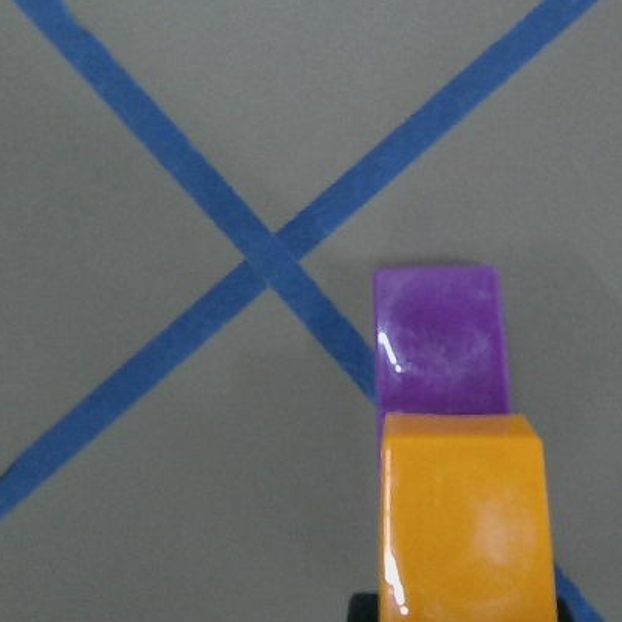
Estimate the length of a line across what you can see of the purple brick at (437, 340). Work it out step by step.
True size ~ 3.1 cm
Opposite edges: (377, 342), (505, 338)
Size in the image = sqrt((505 - 377)**2 + (342 - 338)**2) = 128 px
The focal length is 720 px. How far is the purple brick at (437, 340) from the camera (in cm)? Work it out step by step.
Distance = focal length * true size / size in the image = 720 * 3.1 / 128 = 17.4 cm
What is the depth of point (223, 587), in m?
0.194
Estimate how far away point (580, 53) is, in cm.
19.4
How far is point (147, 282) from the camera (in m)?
0.193
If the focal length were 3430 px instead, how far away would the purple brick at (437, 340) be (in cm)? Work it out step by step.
Distance = focal length * true size / size in the image = 3430 * 3.1 / 128 = 83.1 cm
